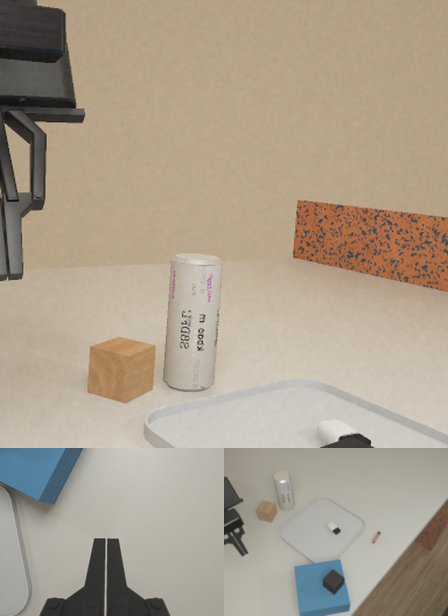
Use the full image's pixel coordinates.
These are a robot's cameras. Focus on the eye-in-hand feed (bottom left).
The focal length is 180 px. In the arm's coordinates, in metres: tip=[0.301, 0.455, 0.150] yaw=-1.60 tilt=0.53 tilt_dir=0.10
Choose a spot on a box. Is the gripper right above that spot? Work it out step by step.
Box: at (32, 449)
Going straight down, the gripper lands at: (114, 531)
Offset right in the picture: about -0.102 m
Offset up in the picture: about 0.104 m
Picture right, in the arm's axes = (cos(yaw), sin(yaw)) = (cos(-1.60), sin(-1.60)) = (-0.029, -1.000)
Picture up, in the arm's axes = (-sin(yaw), cos(yaw)) = (1.000, -0.029)
Move = offset right * picture right + offset up * picture up = -0.102 * (-0.029, -1.000) + 0.104 * (1.000, -0.029) = (0.107, 0.099) m
New position = tip + move = (0.301, 0.455) + (0.107, 0.099) = (0.408, 0.554) m
Length of the move = sqrt(0.107^2 + 0.099^2) = 0.146 m
Lined up (within 0.02 m)? 0.146 >= 0.02, so no
